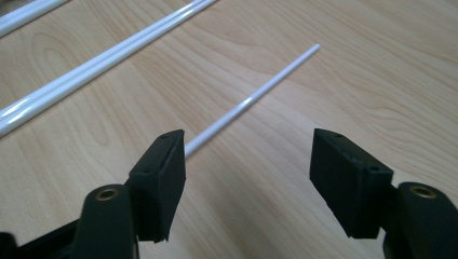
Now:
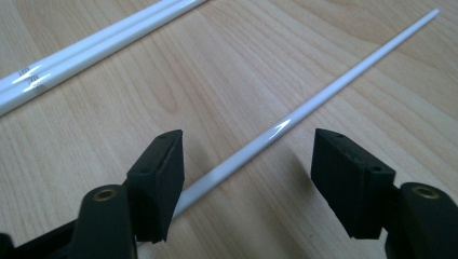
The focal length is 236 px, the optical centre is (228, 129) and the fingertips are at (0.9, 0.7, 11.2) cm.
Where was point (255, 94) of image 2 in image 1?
[170, 124]
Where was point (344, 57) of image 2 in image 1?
[244, 88]
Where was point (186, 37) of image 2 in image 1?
[118, 83]
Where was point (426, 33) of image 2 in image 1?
[311, 63]
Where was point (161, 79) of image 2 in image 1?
[96, 119]
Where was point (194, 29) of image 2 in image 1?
[125, 76]
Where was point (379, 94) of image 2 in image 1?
[271, 116]
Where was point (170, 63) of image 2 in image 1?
[104, 105]
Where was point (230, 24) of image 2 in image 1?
[154, 69]
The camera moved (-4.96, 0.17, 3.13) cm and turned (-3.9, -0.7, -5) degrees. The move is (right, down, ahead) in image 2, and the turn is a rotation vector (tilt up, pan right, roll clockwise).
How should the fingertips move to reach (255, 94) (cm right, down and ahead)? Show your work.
Same point in image 1: (170, 124)
Lens distortion: small
With the camera's turn undone = (170, 124) rotated by (3.9, 0.7, 5) degrees = (174, 103)
Disparity in x = 174 - 255 = -81 px
Pixels from centre = 174 - 228 = -54 px
Depth = (focal length * move right - pixels from centre * move ahead) / disparity = (236 * (-4.96) - (-54) * 3.13) / (-81) = (-1170.56 - (-169.02)) / (-81) = -1001.54 / (-81) = 12.4 cm
Right of the camera = (x - centre x) * depth / focal length = (255 - 228) * 12.4 / 236 = 1.4 cm
Down from the camera = (y - centre y) * depth / focal length = (94 - 129) * 12.4 / 236 = -1.8 cm
Offset = (right, down, depth) - fingertips = (1.4, -1.8, 12.4) - (0.9, 0.7, 11.2) = (0.5, -2.5, 1.2) cm
Would closing now pinch that exact spot? no
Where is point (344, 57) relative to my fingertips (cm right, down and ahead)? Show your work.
Same point in image 1: (244, 88)
Lens distortion: small
With the camera's turn undone = (244, 88) rotated by (3.9, 0.7, 5) degrees = (251, 73)
Disparity in x = 251 - 344 = -93 px
Pixels from centre = 251 - 228 = 23 px
Depth = (focal length * move right - pixels from centre * move ahead) / disparity = (236 * (-4.96) - 23 * 3.13) / (-93) = (-1170.56 - 71.99) / (-93) = -1242.55 / (-93) = 13.4 cm
Right of the camera = (x - centre x) * depth / focal length = (344 - 228) * 13.4 / 236 = 6.6 cm
Down from the camera = (y - centre y) * depth / focal length = (57 - 129) * 13.4 / 236 = -4.1 cm
Offset = (right, down, depth) - fingertips = (6.6, -4.1, 13.4) - (0.9, 0.7, 11.2) = (5.7, -4.8, 2.2) cm
Would closing now pinch that exact spot? no
